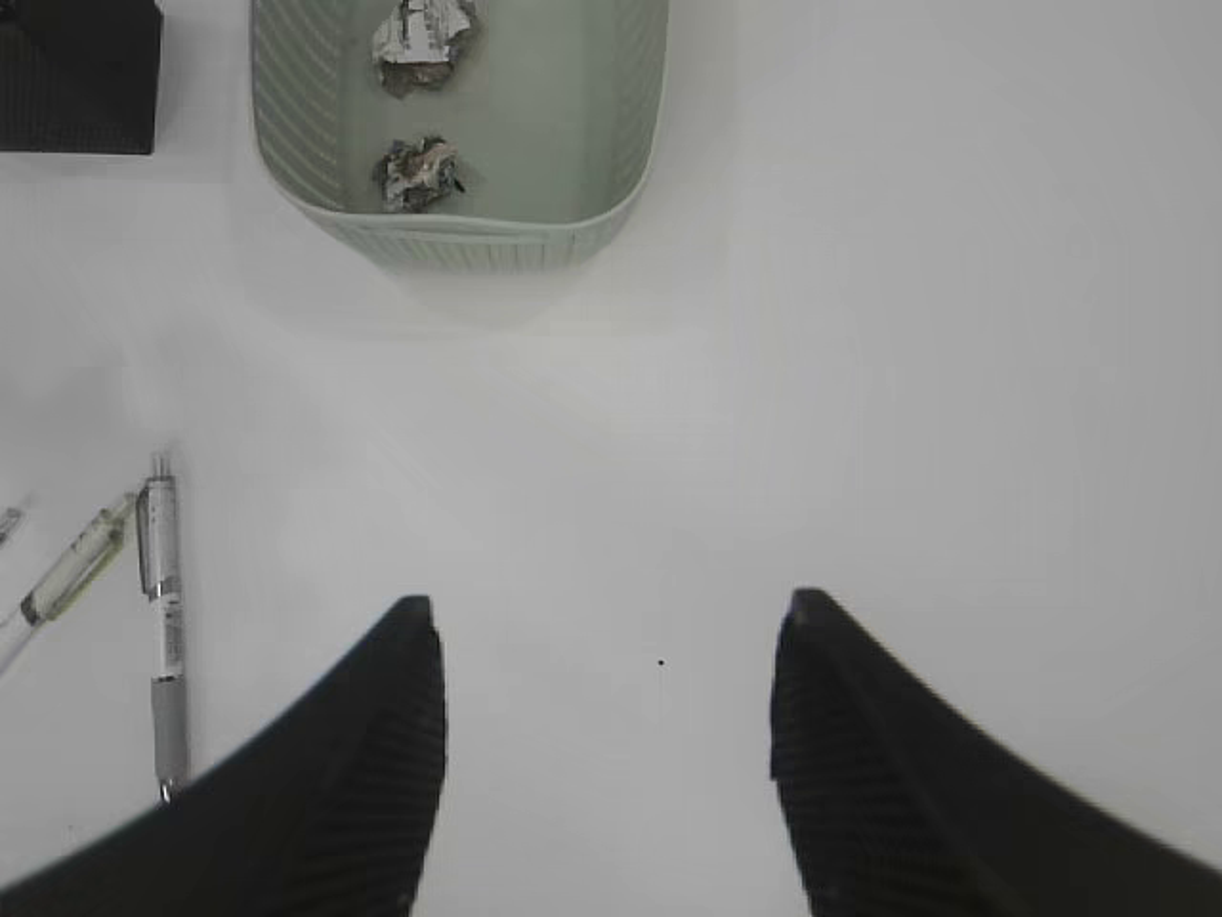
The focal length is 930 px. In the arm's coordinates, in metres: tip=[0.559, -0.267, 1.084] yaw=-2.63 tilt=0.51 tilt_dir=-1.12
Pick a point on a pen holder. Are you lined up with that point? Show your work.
Pen holder: pixel (79, 58)
Where the gripper would land: (573, 531)
Gap right in the picture ≈ -0.194 m
Gap up in the picture ≈ 0.190 m
Picture right, in the arm's axes = (cos(yaw), sin(yaw)) = (cos(-2.63), sin(-2.63)) = (-0.872, -0.490)
Picture up, in the arm's axes = (-sin(yaw), cos(yaw)) = (0.490, -0.872)
Move = gap right · picture right + gap up · picture up = -0.194 · (-0.872, -0.490) + 0.190 · (0.490, -0.872) = (0.262, -0.071) m
New position = tip + move = (0.559, -0.267) + (0.262, -0.071) = (0.821, -0.338) m
Length of the move = √(0.262² + (-0.071)²) = 0.271 m
Lined up (within 0.02 m)? 0.271 ≥ 0.02, so no
